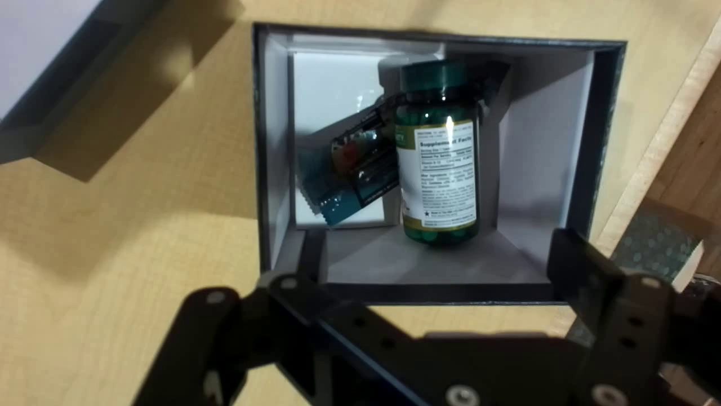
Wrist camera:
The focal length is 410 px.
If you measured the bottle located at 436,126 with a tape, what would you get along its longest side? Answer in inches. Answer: Roughly 4.3 inches.
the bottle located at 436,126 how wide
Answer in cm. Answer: It measures about 4.6 centimetres.
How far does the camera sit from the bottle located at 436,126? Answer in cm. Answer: 23.9 centimetres.
